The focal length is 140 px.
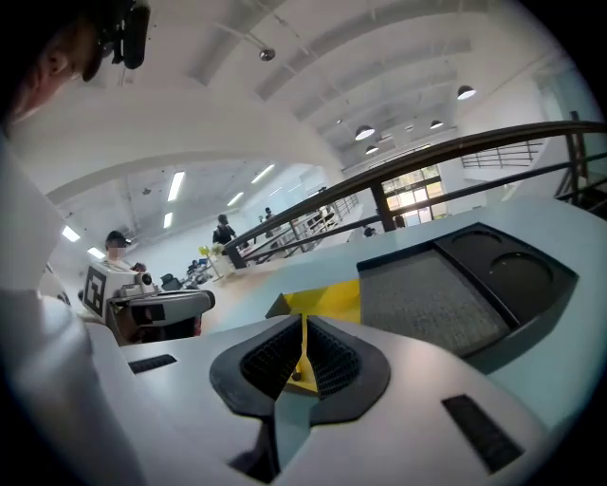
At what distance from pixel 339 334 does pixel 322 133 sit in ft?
18.385

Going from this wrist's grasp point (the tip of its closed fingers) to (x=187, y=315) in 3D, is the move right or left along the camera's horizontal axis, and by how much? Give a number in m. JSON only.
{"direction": "left", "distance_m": 0.119}

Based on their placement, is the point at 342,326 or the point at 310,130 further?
the point at 310,130

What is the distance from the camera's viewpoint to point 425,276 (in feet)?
0.556

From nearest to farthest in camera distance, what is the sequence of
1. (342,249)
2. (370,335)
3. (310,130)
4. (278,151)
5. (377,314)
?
(370,335)
(377,314)
(342,249)
(278,151)
(310,130)

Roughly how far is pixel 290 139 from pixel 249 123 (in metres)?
1.170

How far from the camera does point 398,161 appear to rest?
49.7cm

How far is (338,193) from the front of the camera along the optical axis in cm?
68.5

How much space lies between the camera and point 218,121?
143.5 cm

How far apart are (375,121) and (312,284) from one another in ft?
19.419

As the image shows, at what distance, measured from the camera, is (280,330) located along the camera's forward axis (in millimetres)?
84

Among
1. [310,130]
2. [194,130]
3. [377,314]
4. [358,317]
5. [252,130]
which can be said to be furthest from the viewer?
[310,130]

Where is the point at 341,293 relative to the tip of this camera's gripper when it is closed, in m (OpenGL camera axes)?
(0.085, -0.053, -0.186)

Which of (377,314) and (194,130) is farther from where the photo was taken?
(194,130)

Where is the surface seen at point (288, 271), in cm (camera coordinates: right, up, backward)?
(-7.8, -13.2, -66.5)

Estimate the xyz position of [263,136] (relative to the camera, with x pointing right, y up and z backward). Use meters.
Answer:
(-0.753, 1.924, -2.161)

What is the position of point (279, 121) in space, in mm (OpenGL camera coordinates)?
(-575, 2711, -2575)

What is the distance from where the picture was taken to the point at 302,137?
3264 mm

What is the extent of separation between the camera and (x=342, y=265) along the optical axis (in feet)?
1.607

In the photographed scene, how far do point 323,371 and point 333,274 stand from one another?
38.8 centimetres

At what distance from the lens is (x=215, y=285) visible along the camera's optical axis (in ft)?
3.460

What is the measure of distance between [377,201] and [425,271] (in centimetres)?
52.8

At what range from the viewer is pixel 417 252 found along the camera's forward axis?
0.225 m

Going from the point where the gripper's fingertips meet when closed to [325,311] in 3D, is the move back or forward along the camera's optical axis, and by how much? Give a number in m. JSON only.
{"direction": "forward", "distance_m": 0.186}

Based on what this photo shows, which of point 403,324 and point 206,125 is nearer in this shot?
point 403,324

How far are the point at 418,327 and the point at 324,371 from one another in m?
0.111

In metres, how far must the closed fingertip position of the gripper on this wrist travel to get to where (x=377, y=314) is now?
0.117
